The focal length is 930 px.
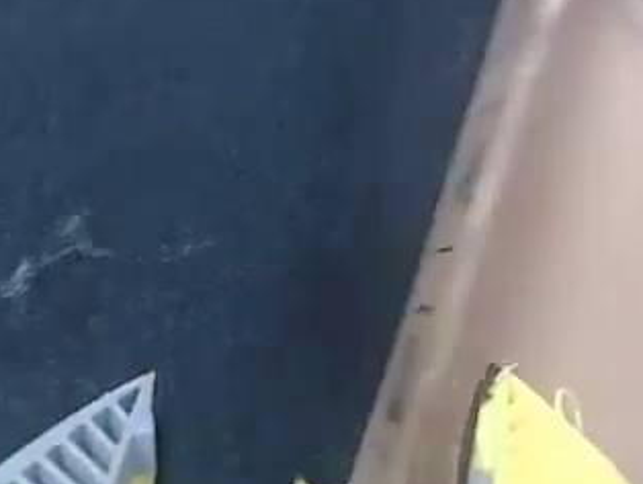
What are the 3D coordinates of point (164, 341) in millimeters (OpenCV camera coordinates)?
(-28, 18, 166)

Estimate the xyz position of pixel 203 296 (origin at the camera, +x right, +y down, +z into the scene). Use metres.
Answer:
(-0.021, 0.010, 0.166)

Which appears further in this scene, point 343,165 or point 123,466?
point 343,165

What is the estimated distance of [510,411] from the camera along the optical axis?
12.4 centimetres

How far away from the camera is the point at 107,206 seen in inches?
6.56

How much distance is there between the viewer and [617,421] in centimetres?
16.6

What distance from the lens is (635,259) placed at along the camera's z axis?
6.53 inches

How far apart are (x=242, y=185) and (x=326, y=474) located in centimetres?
5.4

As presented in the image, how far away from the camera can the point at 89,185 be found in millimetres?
167

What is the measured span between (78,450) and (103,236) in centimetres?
6.3

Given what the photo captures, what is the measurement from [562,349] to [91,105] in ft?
0.31

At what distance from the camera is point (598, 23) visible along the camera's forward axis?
0.17m

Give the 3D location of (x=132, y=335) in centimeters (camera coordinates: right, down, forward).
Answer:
(-3.4, 1.7, 16.6)

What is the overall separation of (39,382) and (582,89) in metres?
0.11

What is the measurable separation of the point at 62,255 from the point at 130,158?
0.070ft

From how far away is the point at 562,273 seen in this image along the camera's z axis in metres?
0.17

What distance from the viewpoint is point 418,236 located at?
0.17 meters

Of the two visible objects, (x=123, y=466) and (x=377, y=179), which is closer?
(x=123, y=466)

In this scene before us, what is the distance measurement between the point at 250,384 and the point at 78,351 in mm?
32

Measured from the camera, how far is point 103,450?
11.2cm
